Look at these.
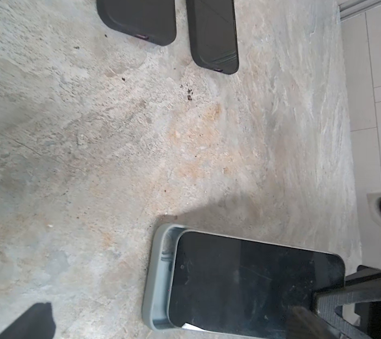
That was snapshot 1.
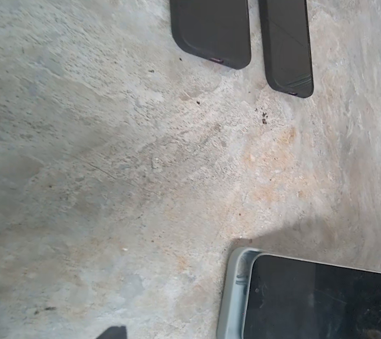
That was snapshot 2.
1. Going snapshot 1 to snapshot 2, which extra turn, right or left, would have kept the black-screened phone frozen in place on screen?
right
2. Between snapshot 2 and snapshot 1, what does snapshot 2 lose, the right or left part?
right
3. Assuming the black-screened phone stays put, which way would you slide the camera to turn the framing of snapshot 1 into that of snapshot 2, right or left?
left
